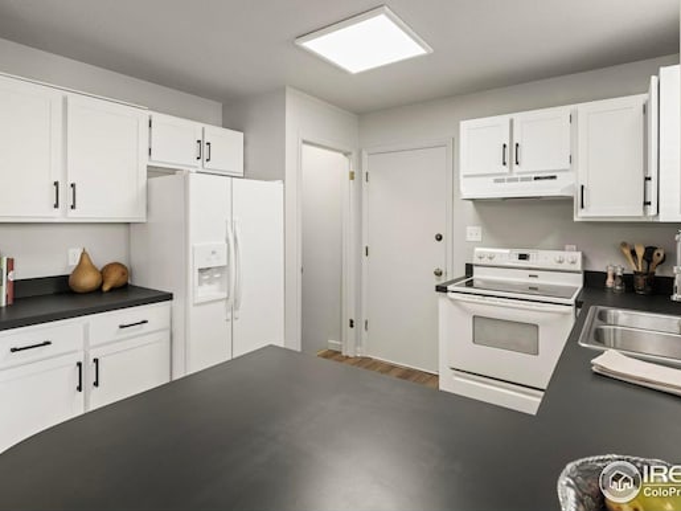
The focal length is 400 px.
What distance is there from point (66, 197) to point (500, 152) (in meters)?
2.84

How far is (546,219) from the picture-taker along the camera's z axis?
3085 millimetres

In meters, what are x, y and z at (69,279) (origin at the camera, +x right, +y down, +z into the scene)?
(-1.76, 0.16, 2.62)

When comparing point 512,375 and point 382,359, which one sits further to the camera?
point 382,359

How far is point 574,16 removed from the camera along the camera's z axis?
2119 mm

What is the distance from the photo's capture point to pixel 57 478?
0.70 metres

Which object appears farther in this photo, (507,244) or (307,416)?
(507,244)

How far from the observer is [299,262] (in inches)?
136

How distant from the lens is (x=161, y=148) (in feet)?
9.28

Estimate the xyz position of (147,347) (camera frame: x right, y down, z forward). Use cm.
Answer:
(-119, 57, 250)

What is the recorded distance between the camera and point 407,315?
3.81m

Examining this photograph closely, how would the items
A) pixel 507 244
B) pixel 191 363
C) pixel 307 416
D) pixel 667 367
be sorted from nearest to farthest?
pixel 307 416, pixel 667 367, pixel 191 363, pixel 507 244

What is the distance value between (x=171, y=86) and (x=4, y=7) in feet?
4.01

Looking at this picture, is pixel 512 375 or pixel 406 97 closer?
pixel 512 375

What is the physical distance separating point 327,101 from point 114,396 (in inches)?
109

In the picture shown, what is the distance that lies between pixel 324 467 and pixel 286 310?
105 inches

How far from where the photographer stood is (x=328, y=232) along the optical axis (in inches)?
164

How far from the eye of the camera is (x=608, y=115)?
2.47 meters

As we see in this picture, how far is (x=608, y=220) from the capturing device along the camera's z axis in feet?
8.35

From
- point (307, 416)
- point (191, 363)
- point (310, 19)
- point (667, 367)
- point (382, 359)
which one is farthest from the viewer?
point (382, 359)

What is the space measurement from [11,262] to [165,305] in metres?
0.86

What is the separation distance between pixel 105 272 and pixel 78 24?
1.48 metres

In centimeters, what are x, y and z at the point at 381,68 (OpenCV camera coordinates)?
(29, -134, 285)
